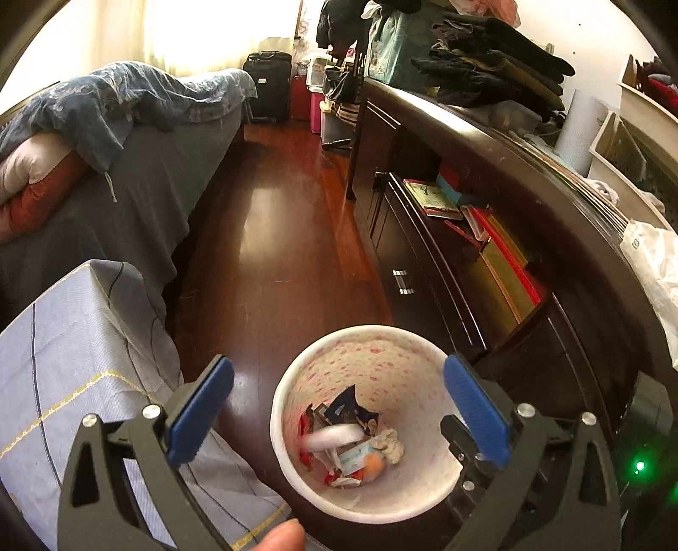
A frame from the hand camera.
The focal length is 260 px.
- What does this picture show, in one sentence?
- It shows a gripper over a bin of rubbish in a cluttered bedroom, between a bed and a dark cabinet.
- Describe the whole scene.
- A gripper with two padded jaws is held above a round, pale bin with some rubbish in it, in a bedroom with a reddish-brown wooden floor. A bed with a rumpled blue cover is on the left, and a long dark cabinet with clothes and other items piled on top is on the right. A black suitcase stands at the far end near a bright curtained window.
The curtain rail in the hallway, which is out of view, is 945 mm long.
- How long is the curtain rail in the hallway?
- The curtain rail in the hallway is 945 mm long.
- Depth check: is the point at <237, 305> in front of the point at <468, 82> from the camera's point of view?
- no
- How far is the point at <527, 391> from me, looking through this camera?
- 268 millimeters
- Which one is closer to the lens, the blurred white tube located at <335, 437> or the wood floor located at <271, 237>, in this image?
- the blurred white tube
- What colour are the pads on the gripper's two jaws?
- Blue
